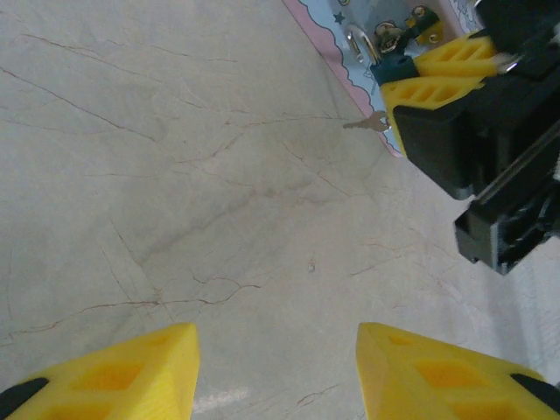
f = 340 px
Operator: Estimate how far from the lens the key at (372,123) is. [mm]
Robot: Around 243 millimetres.
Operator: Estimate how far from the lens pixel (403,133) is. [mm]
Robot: Around 162 millimetres.
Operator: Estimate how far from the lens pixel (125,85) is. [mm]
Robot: Around 140 millimetres.
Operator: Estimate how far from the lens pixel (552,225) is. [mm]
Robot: Around 112 millimetres.
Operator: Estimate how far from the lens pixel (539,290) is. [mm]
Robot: Around 436 millimetres.
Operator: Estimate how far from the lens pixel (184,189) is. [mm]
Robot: Around 151 millimetres.
